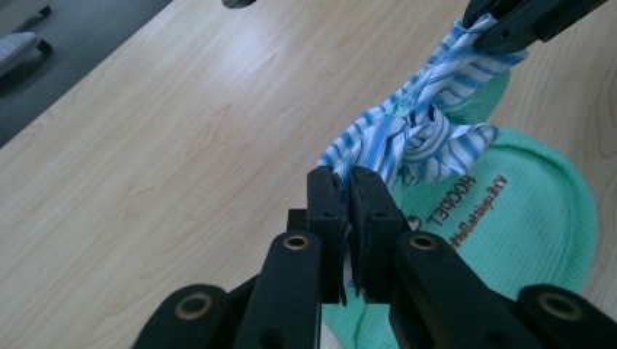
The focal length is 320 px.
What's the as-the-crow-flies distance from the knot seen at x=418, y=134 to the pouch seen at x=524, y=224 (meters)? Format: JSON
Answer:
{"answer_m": 0.139}
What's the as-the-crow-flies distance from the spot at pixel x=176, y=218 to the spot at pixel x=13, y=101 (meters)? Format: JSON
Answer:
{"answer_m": 1.434}
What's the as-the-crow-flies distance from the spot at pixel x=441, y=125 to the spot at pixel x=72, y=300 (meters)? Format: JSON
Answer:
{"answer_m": 0.271}
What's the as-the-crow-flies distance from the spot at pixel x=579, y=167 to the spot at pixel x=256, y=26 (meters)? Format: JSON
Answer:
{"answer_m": 0.309}
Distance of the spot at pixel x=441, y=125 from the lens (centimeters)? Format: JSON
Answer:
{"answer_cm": 11.2}
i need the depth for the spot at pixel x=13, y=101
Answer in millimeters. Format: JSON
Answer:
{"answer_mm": 1198}
